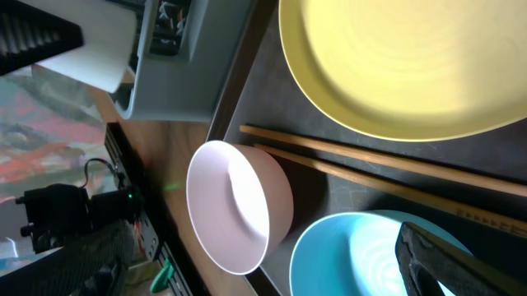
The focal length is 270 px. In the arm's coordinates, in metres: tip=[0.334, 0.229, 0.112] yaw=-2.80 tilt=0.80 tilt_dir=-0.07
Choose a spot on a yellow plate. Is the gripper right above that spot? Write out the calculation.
Yellow plate: pixel (408, 67)
Spot straight below the gripper: (383, 181)
Error right in the image ~ 0.010 m
Error up in the image ~ 0.074 m
Image right, in the arm's axes = (cos(yaw), sin(yaw)) = (cos(-2.80), sin(-2.80)) = (-0.942, -0.335)
Image up, in the arm's axes = (-sin(yaw), cos(yaw)) = (0.335, -0.942)
Move = error right * image right + error up * image up = 0.010 * (-0.942, -0.335) + 0.074 * (0.335, -0.942) = (0.015, -0.073) m
New position = tip + move = (0.334, 0.229) + (0.015, -0.073) = (0.349, 0.156) m
Length of the move = sqrt(0.015**2 + (-0.073)**2) = 0.075 m
Lined up (within 0.02 m)? 0.075 >= 0.02, so no
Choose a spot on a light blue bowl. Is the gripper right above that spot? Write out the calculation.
Light blue bowl: pixel (344, 264)
Spot straight below the gripper: (383, 181)
Error right in the image ~ -0.024 m
Error up in the image ~ -0.069 m
Image right, in the arm's axes = (cos(yaw), sin(yaw)) = (cos(-2.80), sin(-2.80)) = (-0.942, -0.335)
Image up, in the arm's axes = (-sin(yaw), cos(yaw)) = (0.335, -0.942)
Move = error right * image right + error up * image up = -0.024 * (-0.942, -0.335) + (-0.069) * (0.335, -0.942) = (-0.001, 0.073) m
New position = tip + move = (0.334, 0.229) + (-0.001, 0.073) = (0.333, 0.302) m
Length of the move = sqrt((-0.001)**2 + 0.073**2) = 0.073 m
Lined up (within 0.02 m)? 0.073 >= 0.02, so no
